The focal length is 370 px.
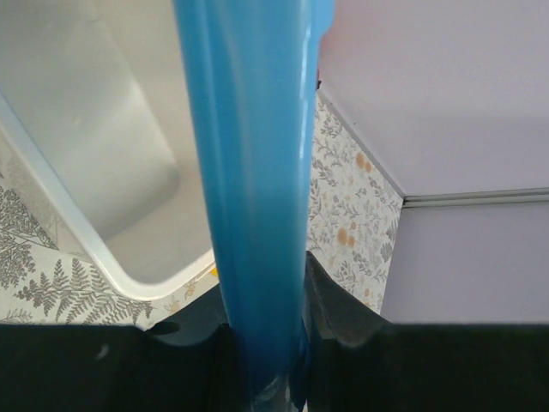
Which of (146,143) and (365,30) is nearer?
(146,143)

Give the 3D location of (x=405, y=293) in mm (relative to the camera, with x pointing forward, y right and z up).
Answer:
(994, 359, -238)

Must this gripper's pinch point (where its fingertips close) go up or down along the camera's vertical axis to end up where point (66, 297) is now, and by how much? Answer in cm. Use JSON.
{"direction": "down", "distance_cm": 8.3}

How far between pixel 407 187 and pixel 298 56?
1.077m

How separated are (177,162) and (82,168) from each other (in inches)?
5.12

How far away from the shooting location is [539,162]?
0.800m

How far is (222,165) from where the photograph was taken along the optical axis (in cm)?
6.4

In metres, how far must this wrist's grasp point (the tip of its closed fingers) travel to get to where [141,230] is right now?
0.383

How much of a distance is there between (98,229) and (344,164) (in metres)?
0.563

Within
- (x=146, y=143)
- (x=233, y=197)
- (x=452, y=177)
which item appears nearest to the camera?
(x=233, y=197)

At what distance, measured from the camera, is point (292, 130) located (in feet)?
0.201

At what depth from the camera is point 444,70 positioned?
666 mm

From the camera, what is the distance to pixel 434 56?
64.7 cm

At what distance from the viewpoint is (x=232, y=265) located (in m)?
0.074

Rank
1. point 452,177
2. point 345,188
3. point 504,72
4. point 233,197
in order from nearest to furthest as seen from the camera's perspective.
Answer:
point 233,197 → point 504,72 → point 345,188 → point 452,177

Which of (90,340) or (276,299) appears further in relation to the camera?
(276,299)

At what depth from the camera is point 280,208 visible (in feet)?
0.223

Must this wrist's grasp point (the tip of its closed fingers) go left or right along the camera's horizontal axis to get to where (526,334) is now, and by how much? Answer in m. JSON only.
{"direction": "right", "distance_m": 0.021}

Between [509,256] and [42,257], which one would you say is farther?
[509,256]

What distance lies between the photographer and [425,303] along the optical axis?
94.6 centimetres

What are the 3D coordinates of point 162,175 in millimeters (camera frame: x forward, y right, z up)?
(515, -154, 42)

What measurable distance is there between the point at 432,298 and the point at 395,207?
262 mm

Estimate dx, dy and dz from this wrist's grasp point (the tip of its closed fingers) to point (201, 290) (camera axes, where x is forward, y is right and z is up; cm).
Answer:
(40.2, -11.1, -10.6)

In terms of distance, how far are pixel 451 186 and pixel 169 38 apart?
84.4cm

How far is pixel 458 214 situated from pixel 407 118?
0.367 metres

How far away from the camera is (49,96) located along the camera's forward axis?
0.418 m

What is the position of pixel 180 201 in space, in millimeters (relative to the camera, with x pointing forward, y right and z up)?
(534, -134, 7)
